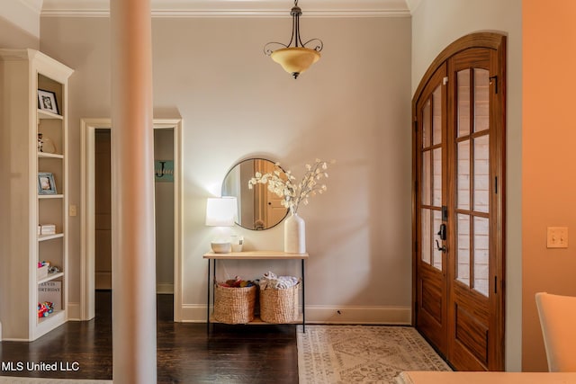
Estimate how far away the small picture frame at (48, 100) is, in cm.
385.0
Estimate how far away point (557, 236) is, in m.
2.008
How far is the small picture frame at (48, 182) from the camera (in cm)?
383.2
